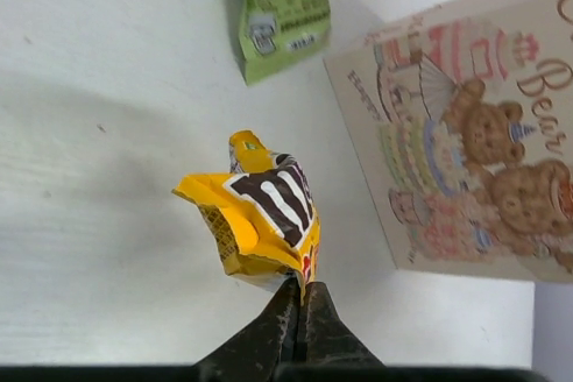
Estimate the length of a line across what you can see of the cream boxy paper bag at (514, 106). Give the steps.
Actual size ≈ 20.0 cm
Endpoints: (514, 4), (514, 278)
Size in pixels = 278 − 4 = 274 px
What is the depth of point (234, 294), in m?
0.30
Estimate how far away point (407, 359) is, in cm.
46.3
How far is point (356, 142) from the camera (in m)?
0.39
